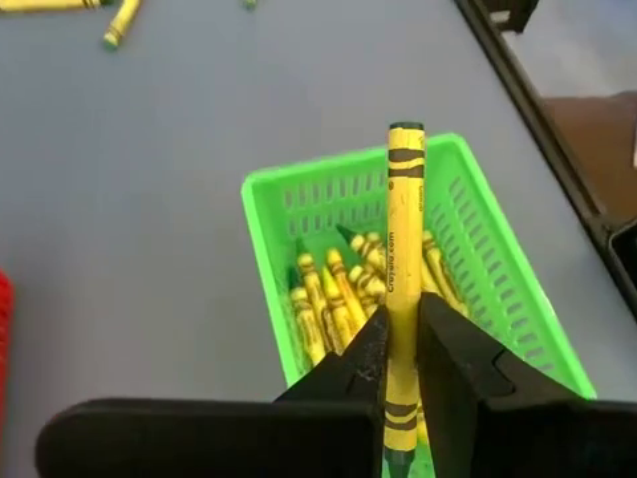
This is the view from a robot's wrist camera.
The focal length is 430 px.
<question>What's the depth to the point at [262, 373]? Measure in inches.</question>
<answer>8.6 inches.</answer>
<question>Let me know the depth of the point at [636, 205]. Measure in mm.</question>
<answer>268 millimeters.</answer>
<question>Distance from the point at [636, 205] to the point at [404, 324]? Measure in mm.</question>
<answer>262 millimeters.</answer>
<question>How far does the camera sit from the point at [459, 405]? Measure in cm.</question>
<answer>6.1 centimeters.</answer>
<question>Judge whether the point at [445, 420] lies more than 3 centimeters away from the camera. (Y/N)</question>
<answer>Y.</answer>
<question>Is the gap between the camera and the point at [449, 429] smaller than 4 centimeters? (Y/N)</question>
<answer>N.</answer>
